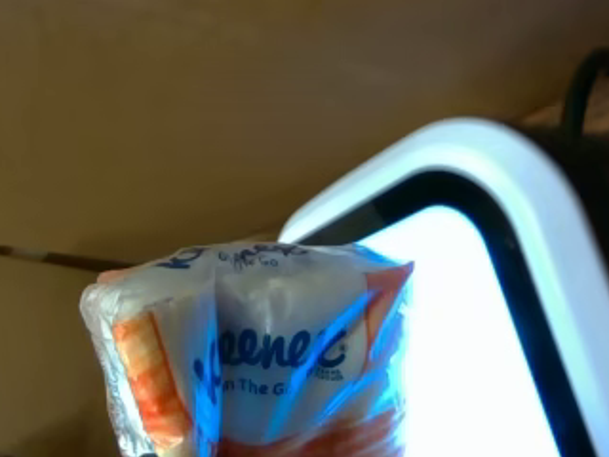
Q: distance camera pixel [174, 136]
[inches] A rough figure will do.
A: around 10 inches
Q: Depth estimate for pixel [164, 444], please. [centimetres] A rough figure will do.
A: around 8 centimetres
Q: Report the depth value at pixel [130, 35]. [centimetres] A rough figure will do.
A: around 19 centimetres
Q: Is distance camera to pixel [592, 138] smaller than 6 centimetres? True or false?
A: false
